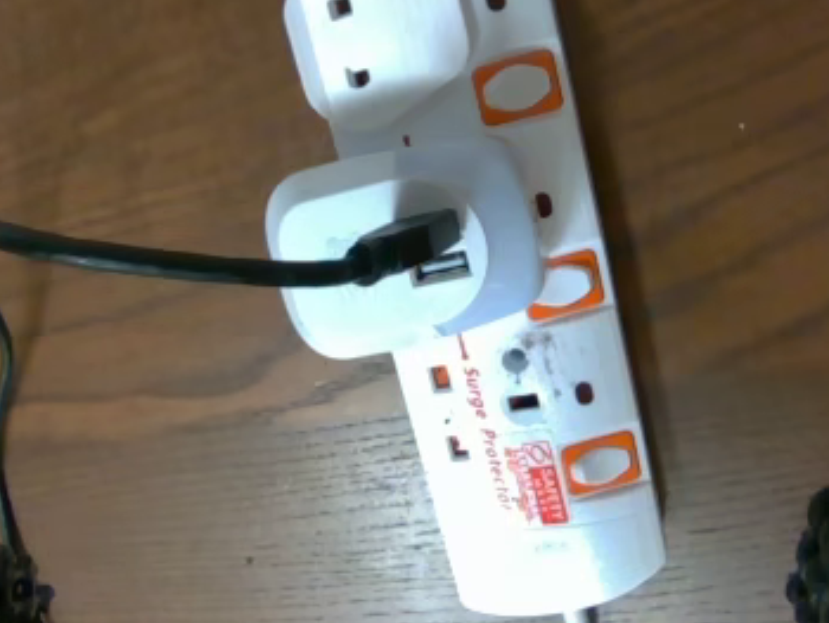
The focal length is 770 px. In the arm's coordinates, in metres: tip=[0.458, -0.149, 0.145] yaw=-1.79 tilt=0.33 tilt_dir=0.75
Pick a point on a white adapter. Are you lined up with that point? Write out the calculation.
White adapter: at (420, 8)
Where the gripper would land: (512, 325)
Offset right in the image ≈ -0.026 m
Offset up in the image ≈ 0.083 m
Image right, in the arm's axes = (cos(yaw), sin(yaw)) = (cos(-1.79), sin(-1.79)) = (-0.217, -0.976)
Image up, in the arm's axes = (-sin(yaw), cos(yaw)) = (0.976, -0.217)
Move = offset right × image right + offset up × image up = -0.026 × (-0.217, -0.976) + 0.083 × (0.976, -0.217) = (0.087, 0.007) m
Goal = tip + move = (0.458, -0.149) + (0.087, 0.007) = (0.545, -0.142) m
Length of the move = √(0.087² + 0.007²) = 0.087 m
Lined up (within 0.02 m)? 0.087 ≥ 0.02, so no
